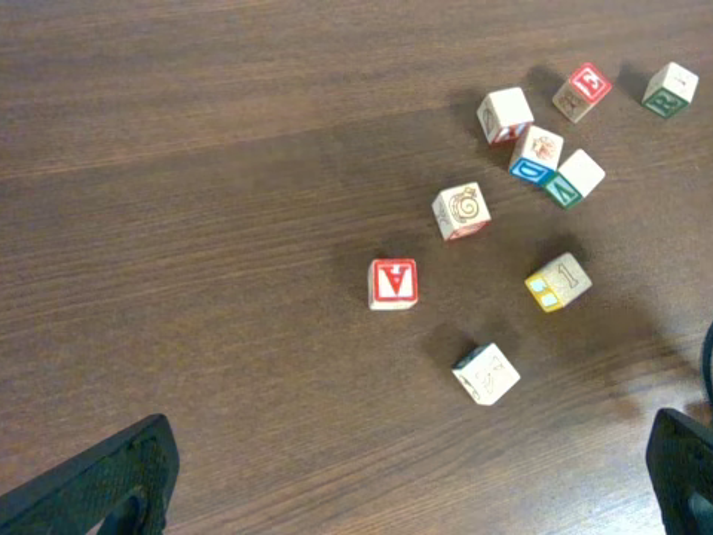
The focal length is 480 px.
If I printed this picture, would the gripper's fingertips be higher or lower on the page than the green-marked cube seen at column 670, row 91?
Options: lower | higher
lower
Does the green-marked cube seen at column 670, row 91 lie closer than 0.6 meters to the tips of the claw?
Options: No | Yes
Yes
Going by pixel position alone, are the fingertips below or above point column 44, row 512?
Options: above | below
above
